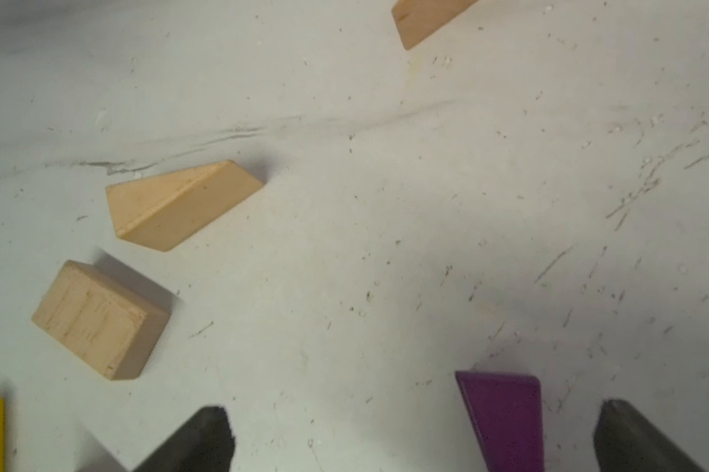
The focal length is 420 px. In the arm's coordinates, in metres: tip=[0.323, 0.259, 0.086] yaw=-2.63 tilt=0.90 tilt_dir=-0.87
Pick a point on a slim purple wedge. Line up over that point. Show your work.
Slim purple wedge: pixel (508, 442)
Where the gripper would land: (454, 412)
Error right in the image: about 0.020 m
Error up in the image: about -0.007 m
Image right, in the arm's axes = (cos(yaw), sin(yaw)) = (cos(-2.63), sin(-2.63)) = (-0.872, -0.490)
Image up, in the arm's axes = (-sin(yaw), cos(yaw)) = (0.490, -0.872)
Move = error right * image right + error up * image up = 0.020 * (-0.872, -0.490) + (-0.007) * (0.490, -0.872) = (-0.021, -0.004) m
Goal = tip + move = (0.323, 0.259) + (-0.021, -0.004) = (0.302, 0.255) m
Distance to move = sqrt((-0.021)^2 + (-0.004)^2) = 0.021 m
Lined up already (within 0.02 m)? 0.021 >= 0.02, so no
